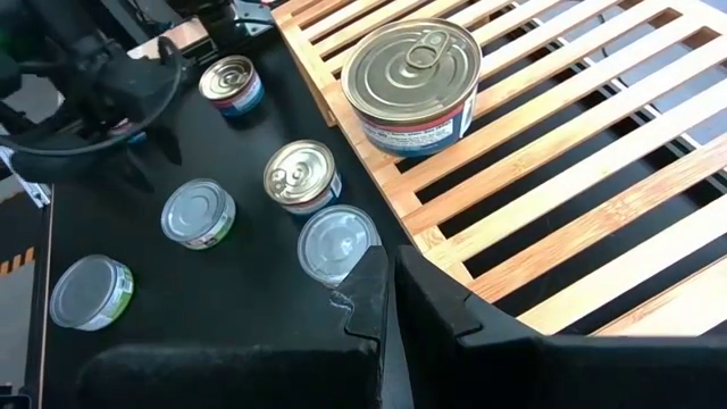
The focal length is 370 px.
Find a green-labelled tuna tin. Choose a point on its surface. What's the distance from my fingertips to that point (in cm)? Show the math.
Where the fingertips would meet: pixel (396, 267), depth ~ 10.9 cm
Green-labelled tuna tin: pixel (198, 214), depth ~ 44.7 cm
Ahead = object depth - fingertip depth = 44.7 - 10.9 = 33.8 cm
Right of the fingertips ~ -20.7 cm
Down from the fingertips ~ -0.7 cm
Straight-line distance = sqrt(ahead**2 + right**2 + down**2) = sqrt(33.8**2 + (-20.7)**2 + (-0.7)**2) = 39.6 cm
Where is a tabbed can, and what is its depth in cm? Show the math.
Location: (301, 176)
Opposite edges: (268, 195), (334, 162)
Apparent size = sqrt((334 - 268)**2 + (195 - 162)**2) = 74 px
Physical size ~ 8.6 cm
Distance = focal length * physical size / apparent size = 370 * 8.6 / 74 = 43.0 cm
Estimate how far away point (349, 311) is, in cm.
6.7
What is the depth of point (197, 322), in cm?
42.0
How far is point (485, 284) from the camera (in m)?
0.20
